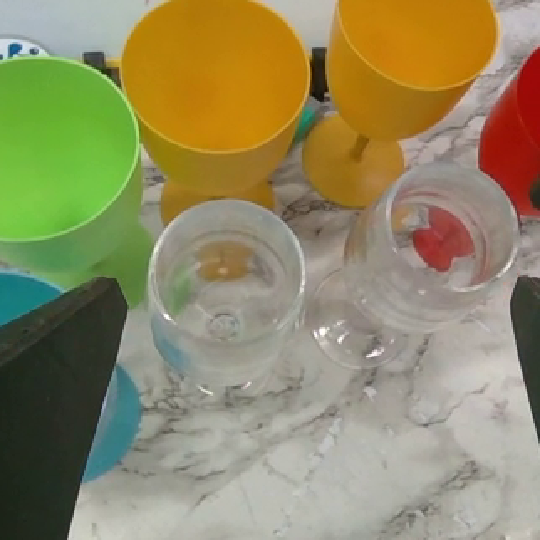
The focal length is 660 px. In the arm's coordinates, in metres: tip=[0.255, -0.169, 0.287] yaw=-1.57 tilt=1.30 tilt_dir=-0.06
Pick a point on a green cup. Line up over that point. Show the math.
Green cup: pixel (31, 143)
Where the gripper would land: (246, 422)
Offset right in the image ≈ -0.116 m
Offset up in the image ≈ 0.113 m
Image right, in the arm's axes = (cos(yaw), sin(yaw)) = (cos(-1.57), sin(-1.57)) = (0.001, -1.000)
Image up, in the arm's axes = (-sin(yaw), cos(yaw)) = (1.000, 0.001)
Move = offset right * image right + offset up * image up = -0.116 * (0.001, -1.000) + 0.113 * (1.000, 0.001) = (0.113, 0.116) m
Target = tip + move = (0.255, -0.169) + (0.113, 0.116) = (0.368, -0.053) m
Distance to move = sqrt(0.113^2 + 0.116^2) = 0.162 m
Lined up to begin with (within 0.02 m)? 0.162 >= 0.02, so no
